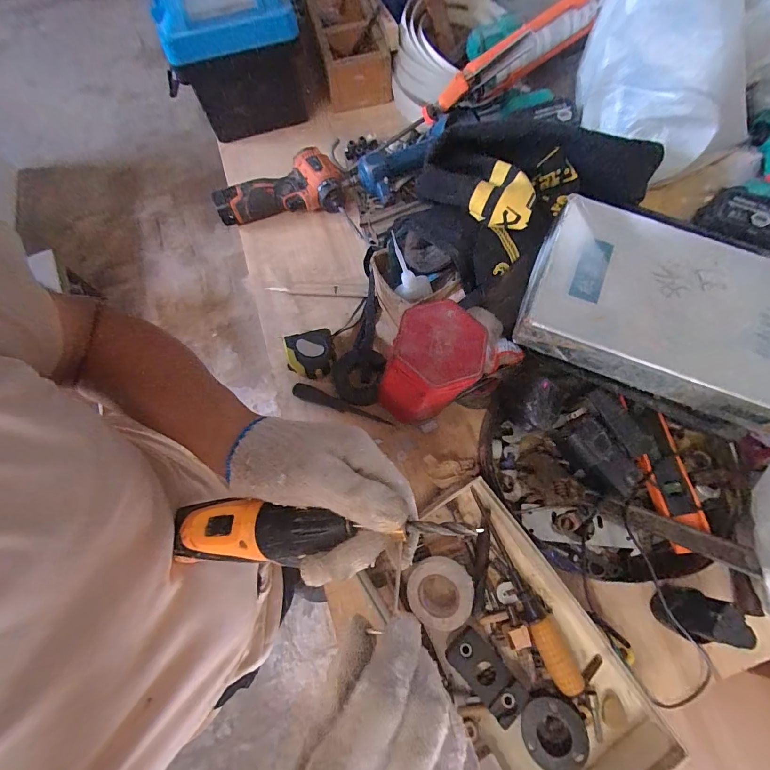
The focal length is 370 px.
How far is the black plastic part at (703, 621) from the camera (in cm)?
37.9
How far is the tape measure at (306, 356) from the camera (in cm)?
52.6
